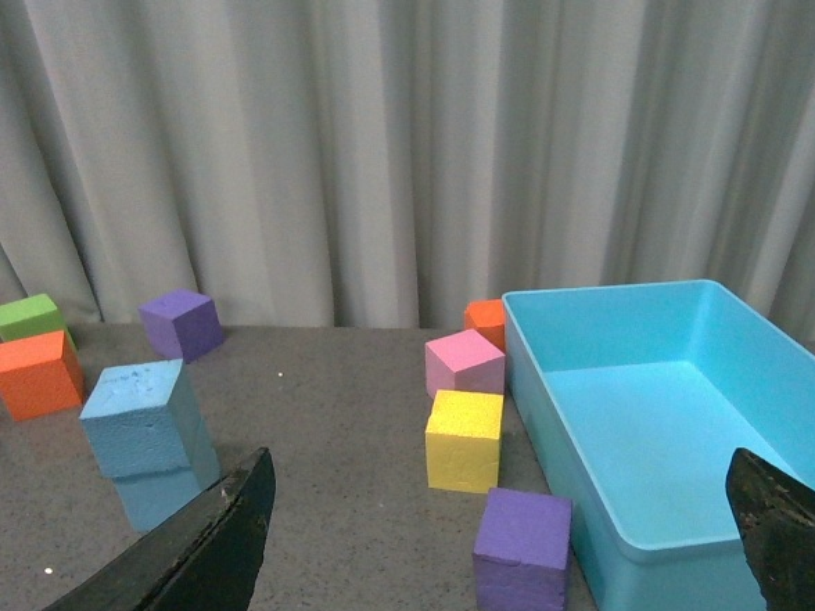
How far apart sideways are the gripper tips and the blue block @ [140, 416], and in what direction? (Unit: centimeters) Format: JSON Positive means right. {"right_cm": -21.6}
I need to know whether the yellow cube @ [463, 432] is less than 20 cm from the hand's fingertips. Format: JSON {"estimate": false}
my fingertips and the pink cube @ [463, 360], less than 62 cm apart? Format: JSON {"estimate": true}
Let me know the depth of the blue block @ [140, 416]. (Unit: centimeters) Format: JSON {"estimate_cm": 37.4}
